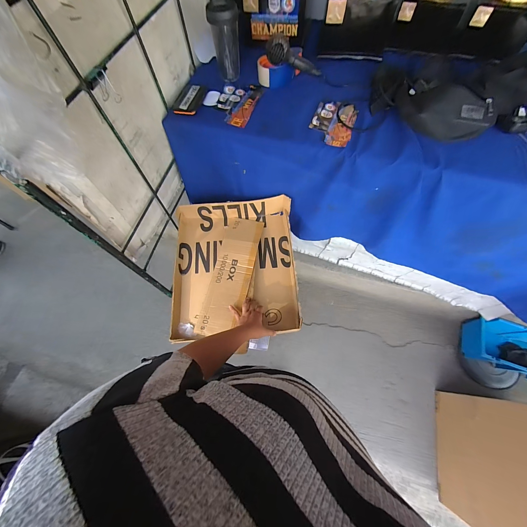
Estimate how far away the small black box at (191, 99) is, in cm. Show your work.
Edge pixels: (198, 84), (181, 114)
Real size ~ 10.2 cm
Size in pixels = sqrt((198 - 181)**2 + (114 - 84)**2) = 34 px
Focal length ~ 240 px
Distance from the camera = focal length * real size / size in pixels = 240 * 10.2 / 34 = 72.0 cm
